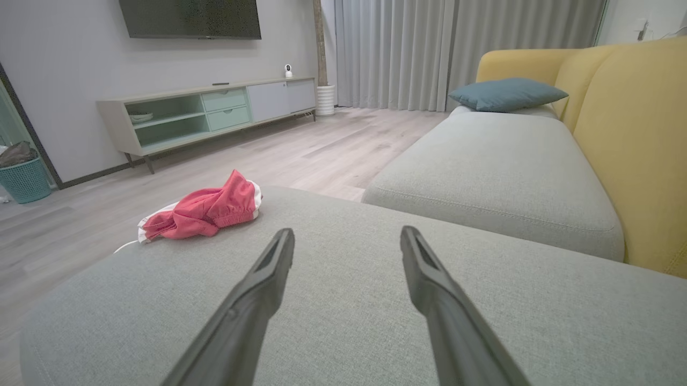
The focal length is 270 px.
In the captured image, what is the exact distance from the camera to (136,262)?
16.06 inches

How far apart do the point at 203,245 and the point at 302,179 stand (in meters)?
1.240

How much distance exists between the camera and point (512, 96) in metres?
1.392

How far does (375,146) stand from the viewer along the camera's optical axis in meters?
2.196

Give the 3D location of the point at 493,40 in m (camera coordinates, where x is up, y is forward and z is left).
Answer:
(1.960, 2.899, -1.683)

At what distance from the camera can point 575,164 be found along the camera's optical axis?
715 millimetres

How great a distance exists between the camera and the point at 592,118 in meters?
0.959

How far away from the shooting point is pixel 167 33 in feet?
6.414

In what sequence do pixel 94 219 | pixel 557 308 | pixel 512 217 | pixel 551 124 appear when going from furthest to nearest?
pixel 94 219 → pixel 551 124 → pixel 512 217 → pixel 557 308

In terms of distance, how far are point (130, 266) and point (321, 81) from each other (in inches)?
138.95

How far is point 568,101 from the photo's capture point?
135.8cm

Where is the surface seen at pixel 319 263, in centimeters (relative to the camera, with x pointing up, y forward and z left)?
(-6.7, 36.1, 3.4)

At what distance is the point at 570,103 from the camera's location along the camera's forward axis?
4.338ft

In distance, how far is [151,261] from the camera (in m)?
0.402

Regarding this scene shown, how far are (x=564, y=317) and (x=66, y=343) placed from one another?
1.824 feet

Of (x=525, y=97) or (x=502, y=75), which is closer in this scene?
(x=525, y=97)

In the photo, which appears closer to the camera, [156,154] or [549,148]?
[549,148]

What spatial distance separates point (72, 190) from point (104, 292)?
201.5 centimetres

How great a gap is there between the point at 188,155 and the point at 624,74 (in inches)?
102.96

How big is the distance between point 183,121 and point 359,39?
2.728m

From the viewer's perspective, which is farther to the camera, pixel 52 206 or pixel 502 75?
pixel 502 75

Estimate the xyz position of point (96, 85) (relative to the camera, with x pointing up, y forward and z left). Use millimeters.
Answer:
(884, 1729, 1696)

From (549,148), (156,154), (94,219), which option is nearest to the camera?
(549,148)
